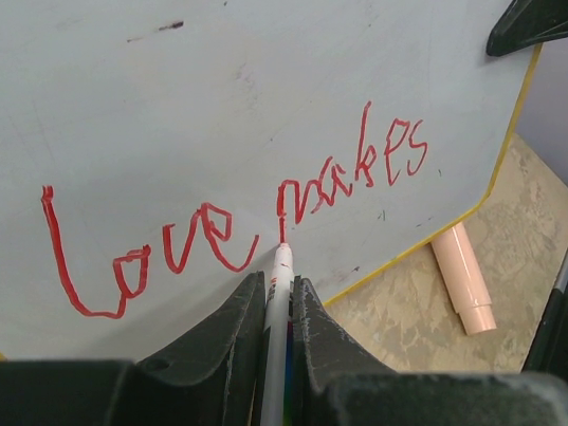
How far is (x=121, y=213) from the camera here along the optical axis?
5.66 inches

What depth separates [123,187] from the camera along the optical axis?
0.140 m

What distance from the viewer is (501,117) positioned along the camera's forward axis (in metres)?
0.253

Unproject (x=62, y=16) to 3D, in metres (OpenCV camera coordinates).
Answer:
(-0.056, -0.050, 0.108)

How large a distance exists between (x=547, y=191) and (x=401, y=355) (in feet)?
1.265

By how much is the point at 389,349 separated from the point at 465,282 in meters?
0.094

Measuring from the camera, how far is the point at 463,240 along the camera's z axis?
358 mm

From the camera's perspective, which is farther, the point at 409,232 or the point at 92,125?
the point at 409,232

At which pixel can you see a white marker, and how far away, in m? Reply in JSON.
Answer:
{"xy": [277, 308], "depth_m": 0.123}

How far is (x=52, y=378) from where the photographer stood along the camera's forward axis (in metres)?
0.032

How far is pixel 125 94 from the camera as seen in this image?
0.125 meters

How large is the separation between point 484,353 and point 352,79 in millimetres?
287

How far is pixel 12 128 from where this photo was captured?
0.114 metres

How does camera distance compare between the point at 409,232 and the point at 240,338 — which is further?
the point at 409,232

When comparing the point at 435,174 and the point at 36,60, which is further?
the point at 435,174

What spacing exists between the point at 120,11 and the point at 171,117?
0.034 metres

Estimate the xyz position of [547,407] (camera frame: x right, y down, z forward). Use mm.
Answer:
(22, 16, 32)

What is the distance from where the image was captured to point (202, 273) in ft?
0.574
